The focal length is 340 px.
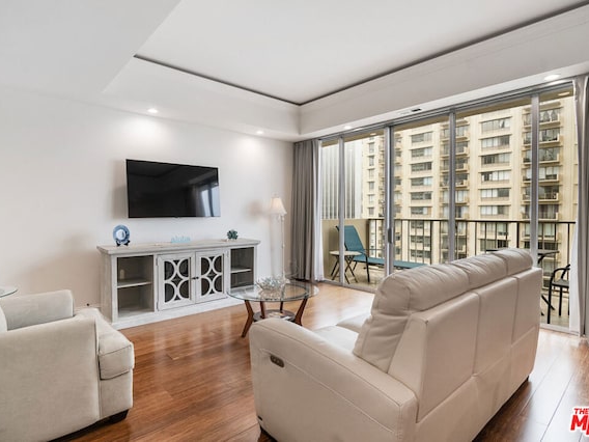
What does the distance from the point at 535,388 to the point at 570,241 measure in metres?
1.90

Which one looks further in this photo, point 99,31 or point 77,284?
point 77,284

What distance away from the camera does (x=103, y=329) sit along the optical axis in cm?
211

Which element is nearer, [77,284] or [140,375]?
[140,375]

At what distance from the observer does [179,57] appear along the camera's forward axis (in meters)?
3.55

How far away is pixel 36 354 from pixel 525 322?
2611 millimetres

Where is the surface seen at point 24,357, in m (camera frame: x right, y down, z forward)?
(-1.26, 0.64, 1.57)

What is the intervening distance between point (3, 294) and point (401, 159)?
4.40 metres

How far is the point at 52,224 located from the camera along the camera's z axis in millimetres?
3503

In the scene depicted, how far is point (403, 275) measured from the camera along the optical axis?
134cm

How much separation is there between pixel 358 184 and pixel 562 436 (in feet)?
12.5

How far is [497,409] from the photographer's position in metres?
1.85

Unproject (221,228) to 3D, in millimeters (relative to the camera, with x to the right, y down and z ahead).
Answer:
(-1048, 111, 4869)

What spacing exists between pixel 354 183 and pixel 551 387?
11.5ft

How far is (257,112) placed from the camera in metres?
4.70

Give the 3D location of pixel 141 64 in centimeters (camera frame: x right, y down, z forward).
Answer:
(-162, -165, 358)

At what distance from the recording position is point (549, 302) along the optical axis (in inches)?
140

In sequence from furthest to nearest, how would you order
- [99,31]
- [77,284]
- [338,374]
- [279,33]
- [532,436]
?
[77,284] > [279,33] > [99,31] > [532,436] > [338,374]

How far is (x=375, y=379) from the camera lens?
1232mm

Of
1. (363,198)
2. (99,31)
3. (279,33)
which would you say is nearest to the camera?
(99,31)

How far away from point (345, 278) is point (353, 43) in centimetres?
337

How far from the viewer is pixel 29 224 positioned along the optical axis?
337 cm

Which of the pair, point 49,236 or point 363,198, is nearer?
point 49,236
